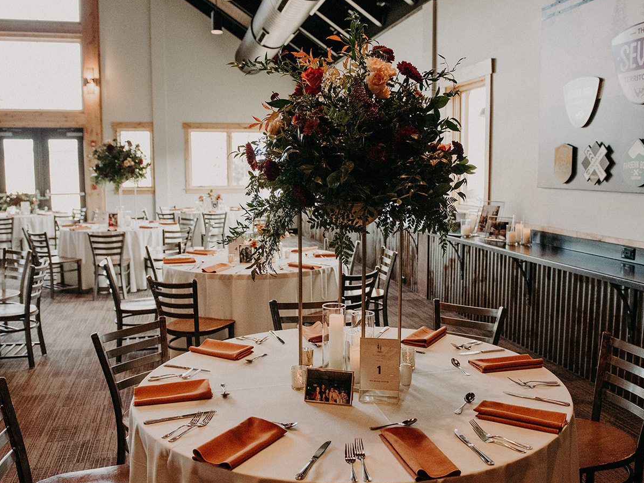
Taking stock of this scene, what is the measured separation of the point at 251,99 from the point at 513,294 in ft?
30.1

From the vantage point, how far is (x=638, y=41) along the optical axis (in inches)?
151

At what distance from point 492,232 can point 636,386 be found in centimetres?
333

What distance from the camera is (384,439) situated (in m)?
1.60

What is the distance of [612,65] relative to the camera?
4096 millimetres

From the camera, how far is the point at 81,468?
9.62 ft

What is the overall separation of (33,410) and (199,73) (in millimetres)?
9982

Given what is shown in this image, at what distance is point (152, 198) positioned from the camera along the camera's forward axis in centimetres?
1245

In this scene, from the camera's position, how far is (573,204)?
4654mm

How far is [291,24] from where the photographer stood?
22.9 feet

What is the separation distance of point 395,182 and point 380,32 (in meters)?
7.57

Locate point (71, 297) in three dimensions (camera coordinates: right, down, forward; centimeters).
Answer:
(-323, 72, 714)

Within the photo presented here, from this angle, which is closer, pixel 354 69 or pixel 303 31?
pixel 354 69

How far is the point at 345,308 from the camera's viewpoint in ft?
7.05

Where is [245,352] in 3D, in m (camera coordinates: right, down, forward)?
(-0.32, 0.46, 2.33)

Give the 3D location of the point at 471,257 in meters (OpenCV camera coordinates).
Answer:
(1.54, 0.17, 5.71)

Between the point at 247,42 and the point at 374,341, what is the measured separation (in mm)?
8870

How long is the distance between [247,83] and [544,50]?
28.6ft

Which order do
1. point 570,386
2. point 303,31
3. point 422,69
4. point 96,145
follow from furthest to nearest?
point 96,145, point 303,31, point 422,69, point 570,386

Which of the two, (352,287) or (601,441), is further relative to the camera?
(352,287)

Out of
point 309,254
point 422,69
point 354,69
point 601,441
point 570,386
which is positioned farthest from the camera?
point 422,69

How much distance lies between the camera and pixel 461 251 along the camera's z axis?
5884 mm

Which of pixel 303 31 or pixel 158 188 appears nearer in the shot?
pixel 303 31
